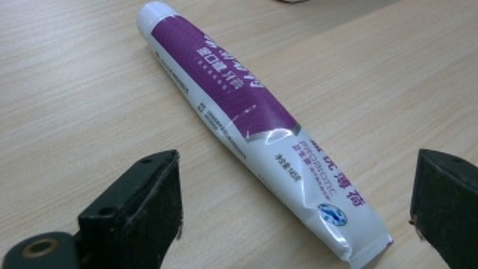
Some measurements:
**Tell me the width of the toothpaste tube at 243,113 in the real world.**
0.034 m.

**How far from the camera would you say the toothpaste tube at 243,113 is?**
0.161 m.

